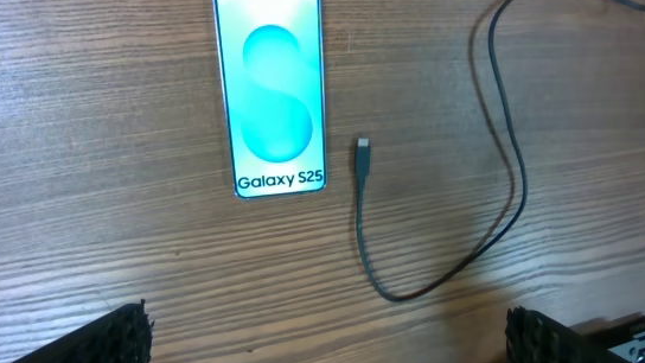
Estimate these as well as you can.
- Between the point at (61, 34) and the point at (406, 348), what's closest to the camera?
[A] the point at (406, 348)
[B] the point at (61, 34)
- B
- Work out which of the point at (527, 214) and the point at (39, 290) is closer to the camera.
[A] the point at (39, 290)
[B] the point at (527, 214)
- A
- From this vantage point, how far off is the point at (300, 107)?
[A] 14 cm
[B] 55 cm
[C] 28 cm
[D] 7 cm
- C
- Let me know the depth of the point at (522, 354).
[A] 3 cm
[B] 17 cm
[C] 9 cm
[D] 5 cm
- C
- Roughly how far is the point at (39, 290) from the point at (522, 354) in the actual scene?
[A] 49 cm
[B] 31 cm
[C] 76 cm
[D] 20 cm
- B
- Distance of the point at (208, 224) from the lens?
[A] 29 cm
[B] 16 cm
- A
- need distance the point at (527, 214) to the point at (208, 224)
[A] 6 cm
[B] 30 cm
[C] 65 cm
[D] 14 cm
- B
